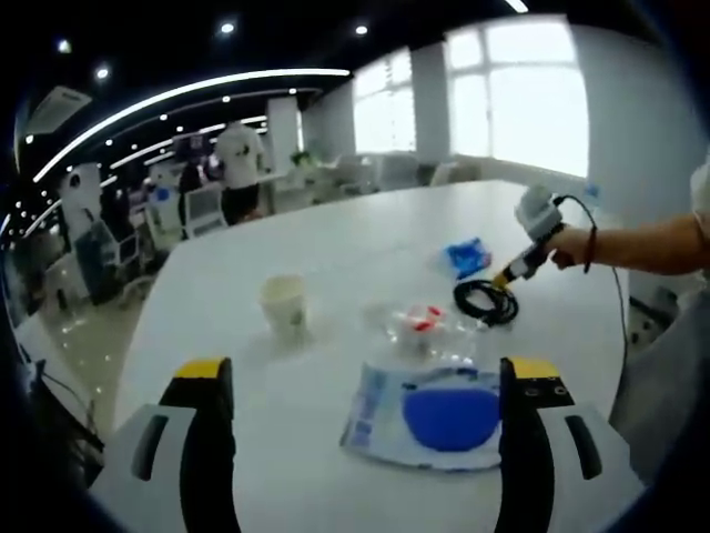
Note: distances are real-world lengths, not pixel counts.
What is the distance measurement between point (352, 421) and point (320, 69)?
4532 mm

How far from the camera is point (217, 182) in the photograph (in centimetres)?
193.6

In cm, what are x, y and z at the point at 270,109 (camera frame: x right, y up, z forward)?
(-221.0, 357.7, 441.6)

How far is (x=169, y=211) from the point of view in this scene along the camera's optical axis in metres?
3.405

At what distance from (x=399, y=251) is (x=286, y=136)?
5.588m

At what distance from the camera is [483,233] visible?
64.2cm

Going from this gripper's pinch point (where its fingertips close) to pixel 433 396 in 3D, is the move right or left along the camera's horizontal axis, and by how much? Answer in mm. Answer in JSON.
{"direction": "right", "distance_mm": 78}

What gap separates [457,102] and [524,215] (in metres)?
2.772

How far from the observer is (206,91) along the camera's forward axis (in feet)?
9.790

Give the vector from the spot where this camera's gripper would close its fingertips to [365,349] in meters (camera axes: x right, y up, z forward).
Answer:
(0.005, -0.068, 0.177)

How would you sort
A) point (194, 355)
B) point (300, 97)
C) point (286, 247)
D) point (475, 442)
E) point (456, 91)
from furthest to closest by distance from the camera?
point (300, 97)
point (456, 91)
point (286, 247)
point (194, 355)
point (475, 442)

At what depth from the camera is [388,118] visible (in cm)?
330.0

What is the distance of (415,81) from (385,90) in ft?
2.451

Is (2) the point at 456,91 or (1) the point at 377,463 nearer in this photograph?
(1) the point at 377,463

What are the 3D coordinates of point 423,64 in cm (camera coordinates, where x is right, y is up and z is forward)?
(80.4, 263.9, 228.5)

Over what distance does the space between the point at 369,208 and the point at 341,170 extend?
2228 mm

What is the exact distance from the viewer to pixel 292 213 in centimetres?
97.8

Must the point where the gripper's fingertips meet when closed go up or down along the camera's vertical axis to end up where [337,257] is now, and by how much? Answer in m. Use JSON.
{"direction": "up", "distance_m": 0.060}

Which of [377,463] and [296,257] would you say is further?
[296,257]

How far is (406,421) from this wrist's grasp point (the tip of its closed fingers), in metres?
0.137

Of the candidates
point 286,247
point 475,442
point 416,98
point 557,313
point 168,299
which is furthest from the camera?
point 416,98

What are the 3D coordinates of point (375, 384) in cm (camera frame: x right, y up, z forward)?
(1.3, -13.3, 22.8)

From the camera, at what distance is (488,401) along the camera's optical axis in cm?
19.7

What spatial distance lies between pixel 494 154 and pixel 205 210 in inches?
119.26

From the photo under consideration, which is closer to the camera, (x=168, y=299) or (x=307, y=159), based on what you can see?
(x=168, y=299)

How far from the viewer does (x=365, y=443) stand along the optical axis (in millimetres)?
175

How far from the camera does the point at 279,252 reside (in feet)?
1.991
